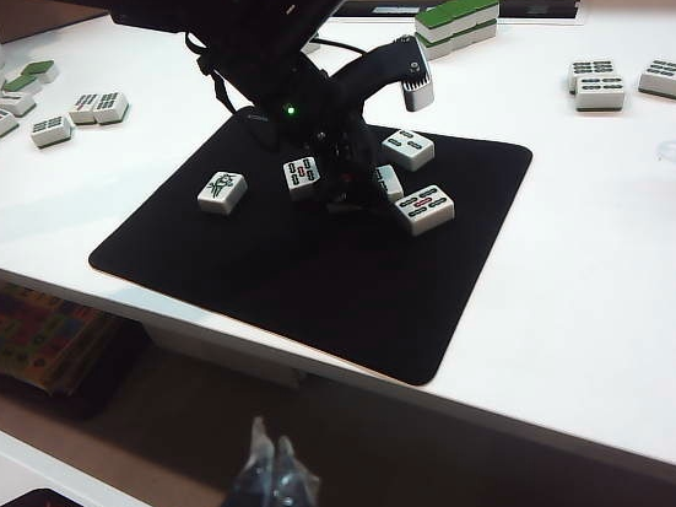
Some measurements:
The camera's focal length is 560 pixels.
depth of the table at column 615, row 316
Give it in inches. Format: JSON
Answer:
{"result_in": 16}
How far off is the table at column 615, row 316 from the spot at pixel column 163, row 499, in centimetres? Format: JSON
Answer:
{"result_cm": 111}
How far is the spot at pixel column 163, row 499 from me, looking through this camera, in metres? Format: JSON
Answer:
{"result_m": 1.23}
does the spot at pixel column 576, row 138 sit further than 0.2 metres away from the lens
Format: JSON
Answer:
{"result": true}
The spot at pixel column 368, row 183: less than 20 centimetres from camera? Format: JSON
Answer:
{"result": false}
